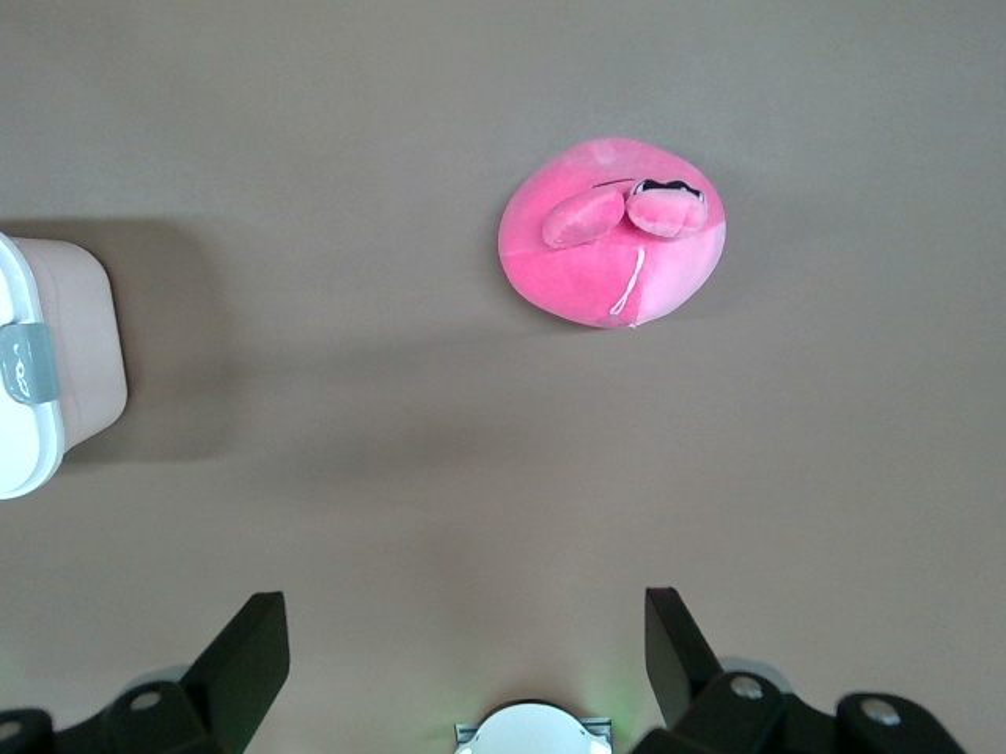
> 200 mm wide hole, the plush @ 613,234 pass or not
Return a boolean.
True
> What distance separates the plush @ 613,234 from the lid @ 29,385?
~475 mm
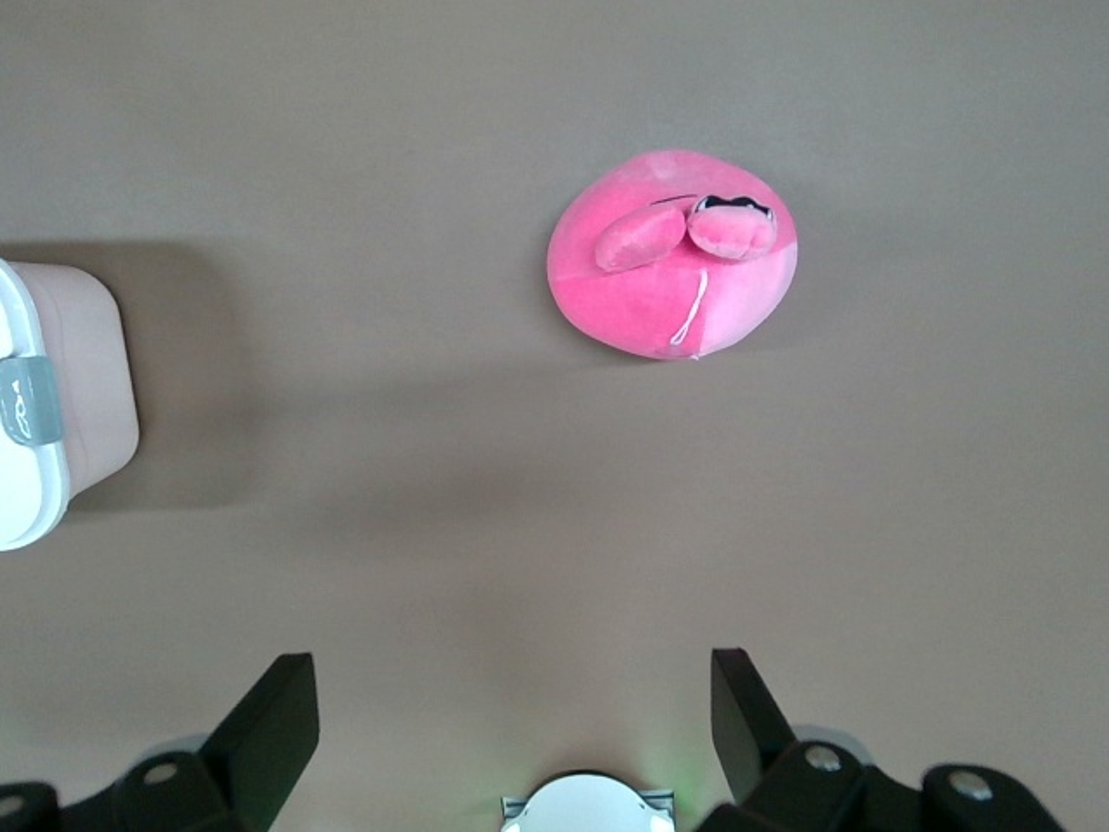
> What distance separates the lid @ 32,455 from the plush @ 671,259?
~487 mm
